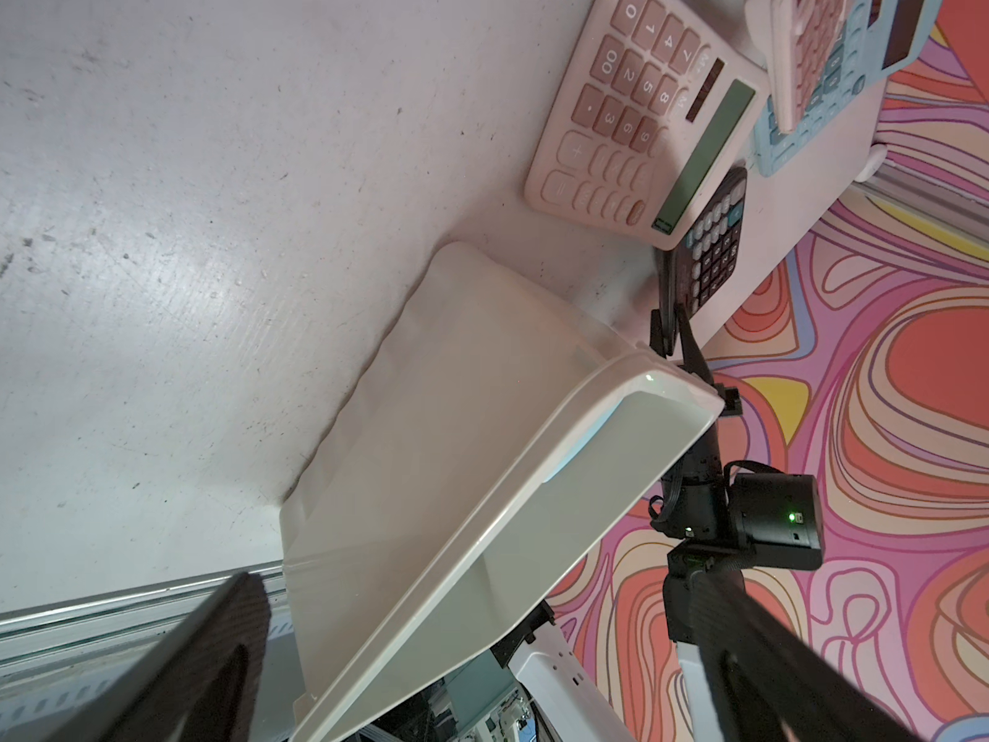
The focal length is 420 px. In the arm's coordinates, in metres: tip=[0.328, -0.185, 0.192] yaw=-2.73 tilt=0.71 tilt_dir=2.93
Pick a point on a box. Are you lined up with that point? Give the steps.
Box: pixel (452, 417)
Spot straight below the gripper: (278, 224)
Offset right in the image ≈ 0.031 m
Offset up in the image ≈ -0.062 m
Image right, in the arm's axes = (cos(yaw), sin(yaw)) = (cos(-2.73), sin(-2.73)) = (-0.916, -0.400)
Image up, in the arm's axes = (-sin(yaw), cos(yaw)) = (0.400, -0.916)
Move = offset right × image right + offset up × image up = 0.031 × (-0.916, -0.400) + (-0.062) × (0.400, -0.916) = (-0.053, 0.044) m
New position = tip + move = (0.328, -0.185) + (-0.053, 0.044) = (0.275, -0.141) m
Length of the move = √((-0.053)² + 0.044²) = 0.069 m
Lined up (within 0.02 m)? 0.069 ≥ 0.02, so no
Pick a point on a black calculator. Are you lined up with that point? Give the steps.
Black calculator: pixel (713, 243)
Spot straight below the gripper: (278, 224)
Offset right in the image ≈ 0.362 m
Offset up in the image ≈ -0.135 m
Image right, in the arm's axes = (cos(yaw), sin(yaw)) = (cos(-2.73), sin(-2.73)) = (-0.916, -0.400)
Image up, in the arm's axes = (-sin(yaw), cos(yaw)) = (0.400, -0.916)
Move = offset right × image right + offset up × image up = 0.362 × (-0.916, -0.400) + (-0.135) × (0.400, -0.916) = (-0.386, -0.021) m
New position = tip + move = (0.328, -0.185) + (-0.386, -0.021) = (-0.058, -0.206) m
Length of the move = √((-0.386)² + (-0.021)²) = 0.387 m
Lined up (within 0.02 m)? 0.387 ≥ 0.02, so no
